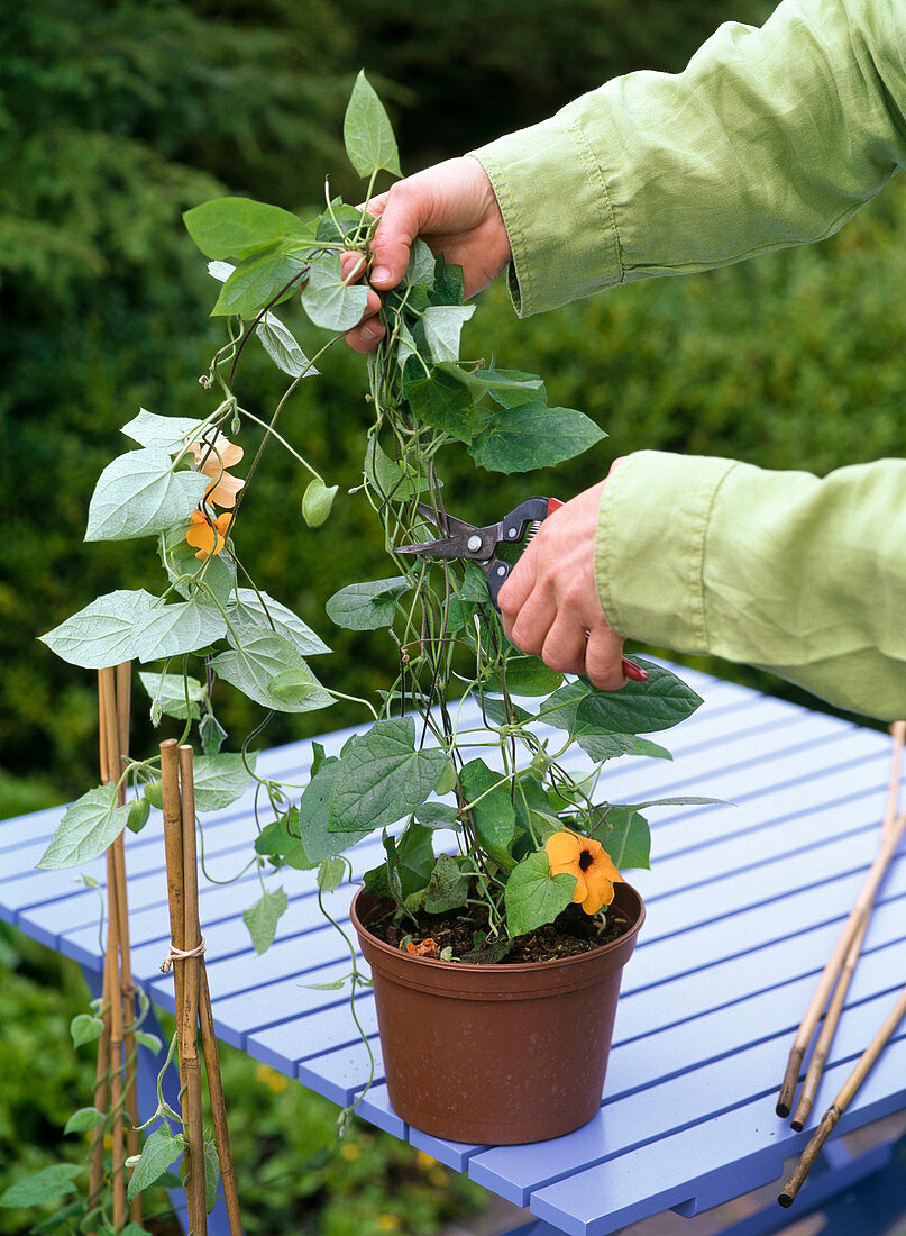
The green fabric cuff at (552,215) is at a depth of 1.411 m.
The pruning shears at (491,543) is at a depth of 1.306 m.
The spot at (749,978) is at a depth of 1.542 m.
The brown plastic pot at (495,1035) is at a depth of 1.294 m.
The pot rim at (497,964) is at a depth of 1.281 m.
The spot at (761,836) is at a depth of 1.797 m.
